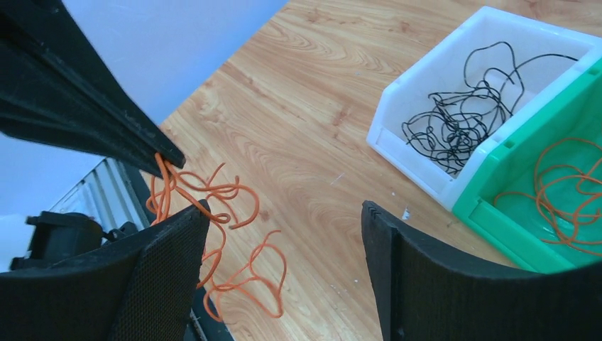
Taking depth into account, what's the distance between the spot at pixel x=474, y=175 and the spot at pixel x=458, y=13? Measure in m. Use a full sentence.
Taking depth into account, the spot at pixel x=474, y=175 and the spot at pixel x=458, y=13 are 0.303 m apart.
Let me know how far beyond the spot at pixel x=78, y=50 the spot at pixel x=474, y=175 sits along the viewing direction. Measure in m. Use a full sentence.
Taking the spot at pixel x=78, y=50 as the reference, the spot at pixel x=474, y=175 is farther away by 0.144 m.
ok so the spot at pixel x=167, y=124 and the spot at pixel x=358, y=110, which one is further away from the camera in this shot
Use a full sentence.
When the spot at pixel x=167, y=124 and the spot at pixel x=358, y=110 are compared by camera distance, the farther is the spot at pixel x=167, y=124.
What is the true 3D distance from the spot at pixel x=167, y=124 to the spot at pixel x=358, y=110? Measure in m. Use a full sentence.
distance from the spot at pixel x=167, y=124 to the spot at pixel x=358, y=110 is roughly 0.381 m
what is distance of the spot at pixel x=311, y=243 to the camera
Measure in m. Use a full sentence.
The camera's distance to the spot at pixel x=311, y=243 comes out to 0.351 m.
